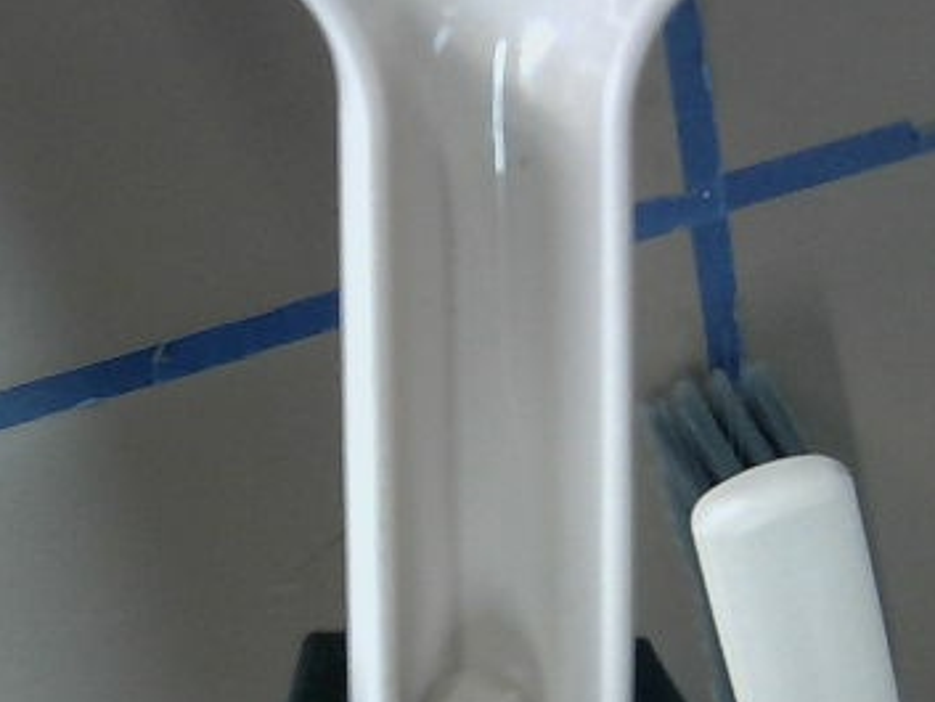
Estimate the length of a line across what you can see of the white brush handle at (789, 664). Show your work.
Real size ≈ 4.1 cm
Edge pixels: (728, 677), (886, 644)
Size in the image = √((886 - 728)² + (677 - 644)²) = 161 px
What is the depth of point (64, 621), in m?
0.311
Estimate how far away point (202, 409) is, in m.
0.300
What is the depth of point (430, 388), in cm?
14.3
